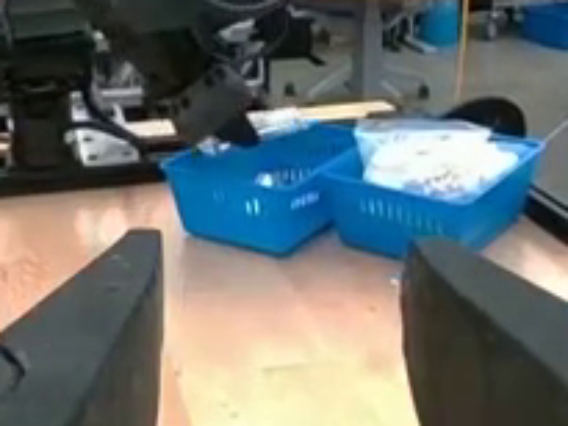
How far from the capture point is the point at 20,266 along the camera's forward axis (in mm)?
625

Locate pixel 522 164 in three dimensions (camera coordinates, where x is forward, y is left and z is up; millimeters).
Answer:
(662, -167, 37)

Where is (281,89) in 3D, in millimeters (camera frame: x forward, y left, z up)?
(3411, 20, 474)

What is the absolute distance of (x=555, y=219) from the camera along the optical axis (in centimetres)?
68.5

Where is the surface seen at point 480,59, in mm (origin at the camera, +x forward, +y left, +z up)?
(4421, -940, 756)

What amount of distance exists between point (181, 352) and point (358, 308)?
0.388 ft

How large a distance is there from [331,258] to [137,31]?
0.703 feet

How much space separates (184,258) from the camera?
642mm

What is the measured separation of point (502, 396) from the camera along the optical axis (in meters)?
0.08

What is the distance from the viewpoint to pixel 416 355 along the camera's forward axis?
0.337 ft

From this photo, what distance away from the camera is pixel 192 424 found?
1.529 feet

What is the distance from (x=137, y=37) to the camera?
1.859 ft

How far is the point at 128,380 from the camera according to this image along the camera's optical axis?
3.19 inches

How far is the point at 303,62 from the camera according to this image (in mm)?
3603
